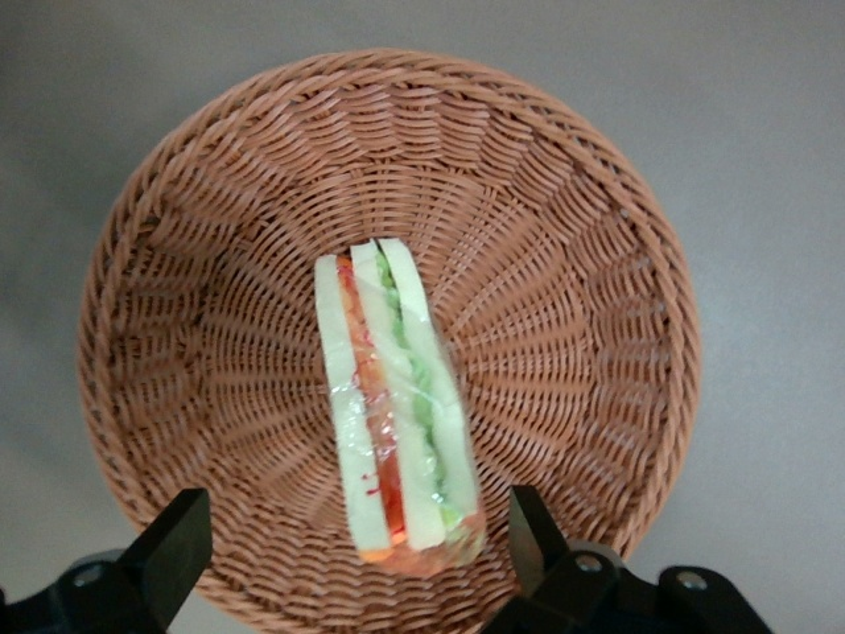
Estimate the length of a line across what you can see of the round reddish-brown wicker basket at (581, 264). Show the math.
Actual size ≈ 28.6 cm
Edge pixels: (78, 341), (699, 341)
Size in pixels = 699 − 78 = 621 px
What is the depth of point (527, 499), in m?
0.136
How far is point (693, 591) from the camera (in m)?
0.095
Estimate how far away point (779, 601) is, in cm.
31.3
